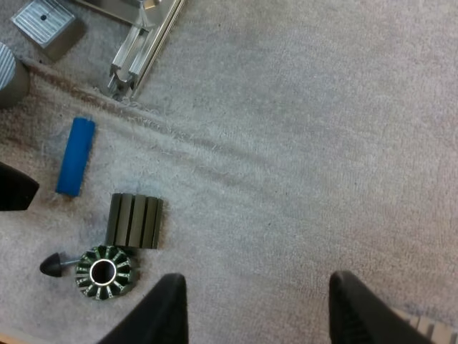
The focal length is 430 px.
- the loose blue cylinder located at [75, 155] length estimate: 66 millimetres
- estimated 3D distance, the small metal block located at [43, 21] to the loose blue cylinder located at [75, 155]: 115 millimetres
